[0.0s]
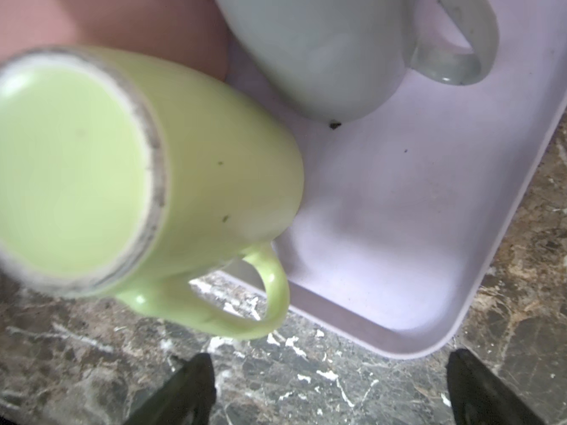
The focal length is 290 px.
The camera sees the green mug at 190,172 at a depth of three inches.
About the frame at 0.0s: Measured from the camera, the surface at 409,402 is seven inches away.
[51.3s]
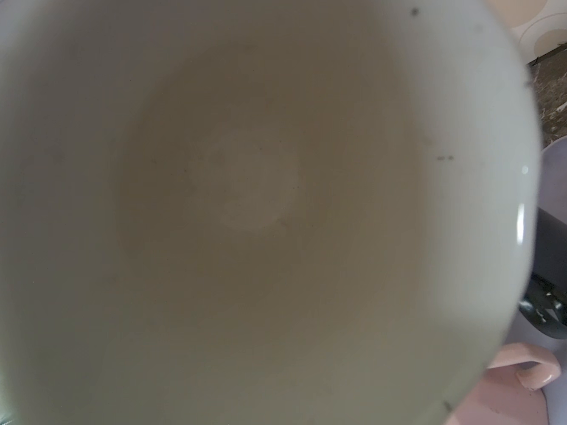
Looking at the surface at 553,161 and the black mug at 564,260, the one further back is the surface at 553,161.
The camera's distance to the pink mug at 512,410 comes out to eight inches.
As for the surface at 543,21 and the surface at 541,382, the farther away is the surface at 543,21.
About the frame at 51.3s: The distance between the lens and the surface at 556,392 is eight inches.
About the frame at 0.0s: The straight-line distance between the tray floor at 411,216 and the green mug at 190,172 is five inches.
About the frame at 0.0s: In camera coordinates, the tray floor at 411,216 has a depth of six inches.
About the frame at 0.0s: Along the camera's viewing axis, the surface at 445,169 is six inches out.
